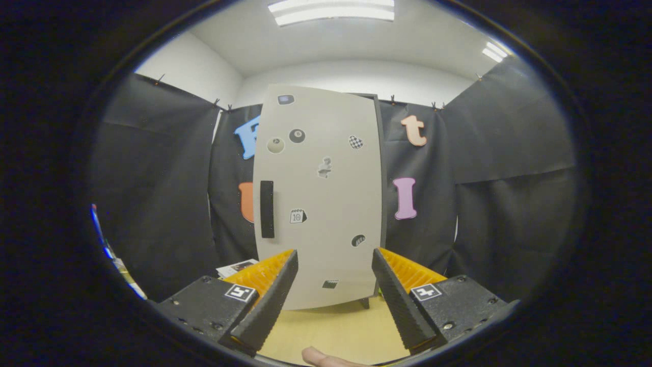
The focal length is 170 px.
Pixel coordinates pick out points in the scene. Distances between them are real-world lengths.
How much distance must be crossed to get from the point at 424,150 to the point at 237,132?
54.76 inches

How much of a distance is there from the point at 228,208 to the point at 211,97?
1385 millimetres

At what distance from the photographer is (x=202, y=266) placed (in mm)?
832

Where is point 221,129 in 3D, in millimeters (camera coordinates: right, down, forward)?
(-904, -573, 1063)

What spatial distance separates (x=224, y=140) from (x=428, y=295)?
4.712 feet

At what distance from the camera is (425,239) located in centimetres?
98.1

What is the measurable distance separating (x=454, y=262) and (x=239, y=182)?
1.693 m

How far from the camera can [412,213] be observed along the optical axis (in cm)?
100.0

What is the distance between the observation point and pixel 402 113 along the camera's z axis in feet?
3.381

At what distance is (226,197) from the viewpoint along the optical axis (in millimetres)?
1018

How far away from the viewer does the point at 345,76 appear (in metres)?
1.371

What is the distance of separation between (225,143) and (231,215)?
2.074ft

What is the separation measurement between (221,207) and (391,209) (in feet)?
3.867

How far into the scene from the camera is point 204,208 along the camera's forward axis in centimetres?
96.6

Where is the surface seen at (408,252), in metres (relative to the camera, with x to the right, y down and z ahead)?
(0.534, 0.495, 1.001)

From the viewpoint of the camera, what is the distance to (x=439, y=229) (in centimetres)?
96.1

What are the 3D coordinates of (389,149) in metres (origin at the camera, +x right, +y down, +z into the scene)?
(0.387, -0.310, 1.038)

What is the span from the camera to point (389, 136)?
1.040 meters
